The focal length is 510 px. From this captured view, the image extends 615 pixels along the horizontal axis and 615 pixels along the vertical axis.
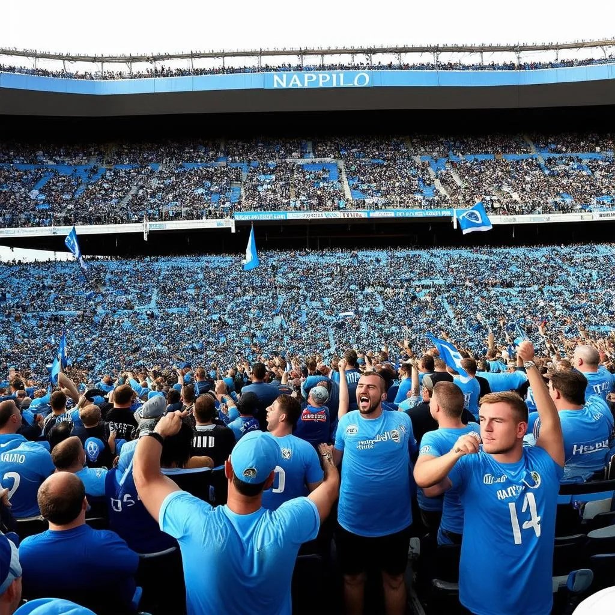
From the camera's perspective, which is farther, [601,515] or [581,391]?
[581,391]

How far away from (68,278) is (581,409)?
34.5 metres

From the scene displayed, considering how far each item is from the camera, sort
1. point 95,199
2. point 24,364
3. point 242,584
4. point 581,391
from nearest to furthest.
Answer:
1. point 242,584
2. point 581,391
3. point 24,364
4. point 95,199

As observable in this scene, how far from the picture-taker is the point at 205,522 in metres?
2.20

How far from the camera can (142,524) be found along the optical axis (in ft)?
11.1

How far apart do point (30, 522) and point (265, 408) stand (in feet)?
11.2

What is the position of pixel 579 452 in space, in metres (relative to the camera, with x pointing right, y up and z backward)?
(2.00, -1.06, -3.74)

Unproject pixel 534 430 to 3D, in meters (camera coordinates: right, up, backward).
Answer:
(1.75, -0.95, -3.94)

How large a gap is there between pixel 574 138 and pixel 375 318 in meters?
32.5

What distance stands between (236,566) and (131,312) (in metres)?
29.5

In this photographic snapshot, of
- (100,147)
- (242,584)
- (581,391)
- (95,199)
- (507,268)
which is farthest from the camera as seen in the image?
(100,147)

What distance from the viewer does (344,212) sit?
37.1 meters

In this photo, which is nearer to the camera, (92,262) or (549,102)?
(92,262)

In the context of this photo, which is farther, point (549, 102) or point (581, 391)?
point (549, 102)

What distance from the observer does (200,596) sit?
2236 millimetres

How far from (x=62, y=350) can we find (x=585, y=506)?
47.1 feet

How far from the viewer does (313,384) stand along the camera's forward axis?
25.3ft

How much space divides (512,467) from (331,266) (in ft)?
103

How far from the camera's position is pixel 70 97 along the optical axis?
4225cm

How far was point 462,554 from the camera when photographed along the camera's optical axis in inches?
106

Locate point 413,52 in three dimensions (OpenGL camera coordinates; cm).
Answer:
(983, 2365, -4734)

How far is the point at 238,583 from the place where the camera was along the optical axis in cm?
217

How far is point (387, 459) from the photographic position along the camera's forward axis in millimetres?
3594
